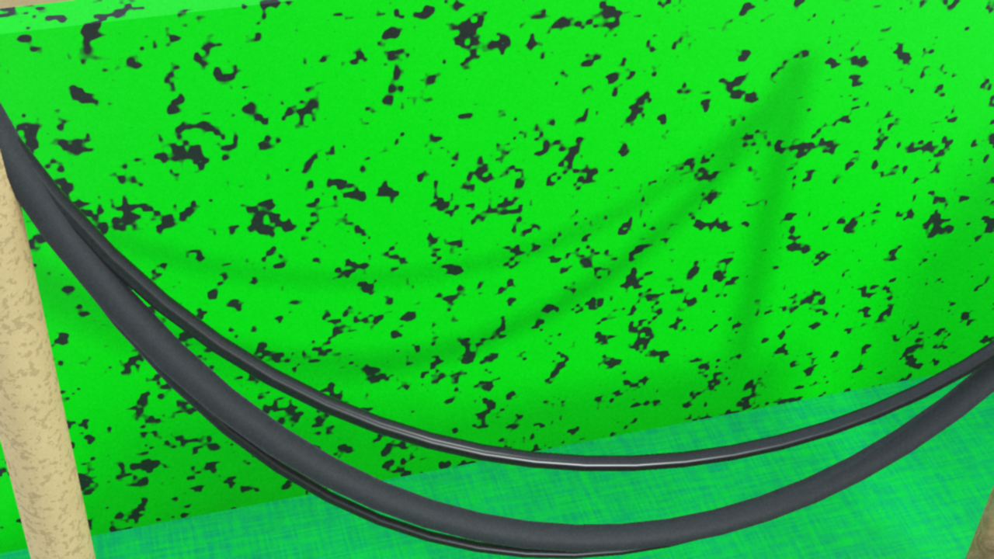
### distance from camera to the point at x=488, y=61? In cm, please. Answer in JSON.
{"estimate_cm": 71.0}

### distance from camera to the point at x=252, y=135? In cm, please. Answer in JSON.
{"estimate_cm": 70.0}

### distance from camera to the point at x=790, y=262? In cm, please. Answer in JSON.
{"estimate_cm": 85.9}

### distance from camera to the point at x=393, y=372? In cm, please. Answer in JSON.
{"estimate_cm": 82.7}

